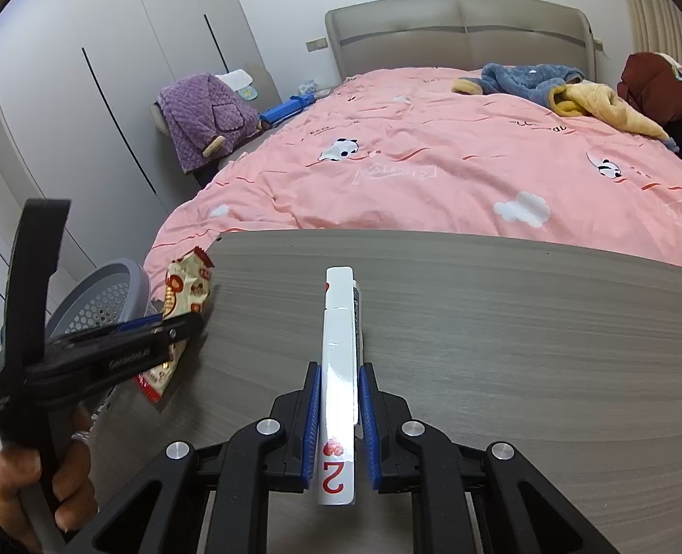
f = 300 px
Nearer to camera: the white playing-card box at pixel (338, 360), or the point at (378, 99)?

the white playing-card box at pixel (338, 360)

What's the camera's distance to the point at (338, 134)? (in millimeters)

694 mm

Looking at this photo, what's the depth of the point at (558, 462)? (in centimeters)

9.2 cm

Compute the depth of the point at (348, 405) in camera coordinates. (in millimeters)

98 mm

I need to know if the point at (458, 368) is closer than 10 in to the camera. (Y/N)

Y

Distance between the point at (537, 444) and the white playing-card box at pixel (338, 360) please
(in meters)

0.110 m

